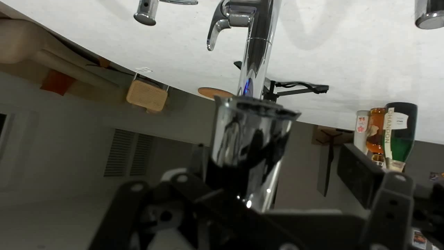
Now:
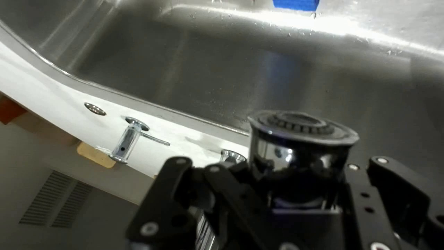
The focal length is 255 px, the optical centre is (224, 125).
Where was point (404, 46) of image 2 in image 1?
out of view
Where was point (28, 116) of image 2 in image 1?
[79, 84]
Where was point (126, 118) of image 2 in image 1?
out of view
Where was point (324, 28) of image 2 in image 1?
out of view
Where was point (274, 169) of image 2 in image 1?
on the gripper
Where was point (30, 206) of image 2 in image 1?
[108, 161]
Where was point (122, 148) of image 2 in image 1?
[145, 4]
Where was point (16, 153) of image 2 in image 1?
[81, 119]
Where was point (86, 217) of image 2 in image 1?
[155, 164]
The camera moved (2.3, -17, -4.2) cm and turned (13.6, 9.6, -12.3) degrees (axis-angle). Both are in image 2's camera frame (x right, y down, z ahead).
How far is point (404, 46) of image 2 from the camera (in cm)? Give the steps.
Match in image 1: out of view, so can't triangulate
Depth ≈ 42.0 cm
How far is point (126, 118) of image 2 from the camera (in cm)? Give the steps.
Match in image 1: out of view, so can't triangulate
Depth ≈ 49.4 cm
